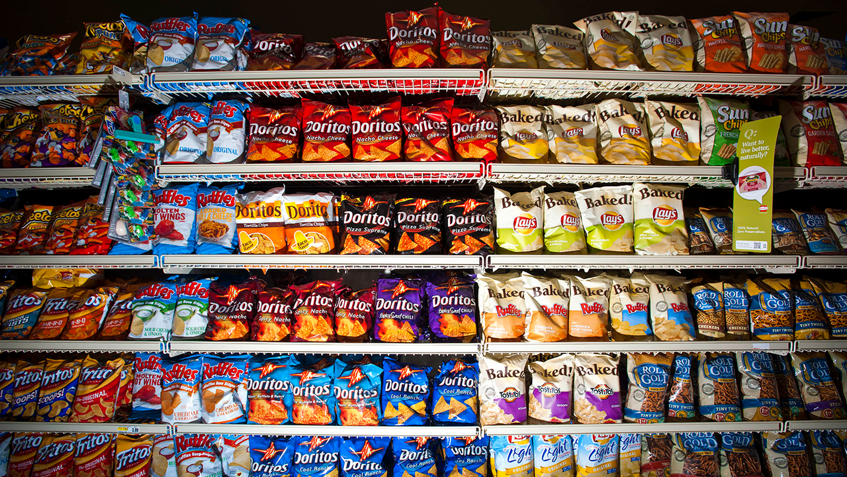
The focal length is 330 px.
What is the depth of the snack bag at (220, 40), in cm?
171.8
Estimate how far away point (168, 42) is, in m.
1.708
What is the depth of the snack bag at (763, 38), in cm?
170.0
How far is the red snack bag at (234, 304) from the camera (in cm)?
177.3
